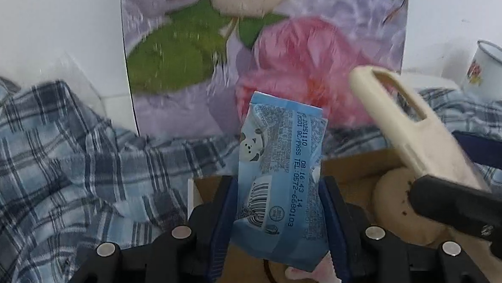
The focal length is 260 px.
- The white enamel mug — depth (centimetres)?
- 32 centimeters
- Tell me how wide the blue tissue pack is. (in centimetres)
- 3 centimeters
- what is distance between the round beige puff at pixel <392, 209> and the white enamel mug at pixel <494, 72>
(in centimetres)
- 32 centimeters
- Depth comparison between the round beige puff at pixel <392, 209> and the blue tissue pack: which is farther?
- the round beige puff
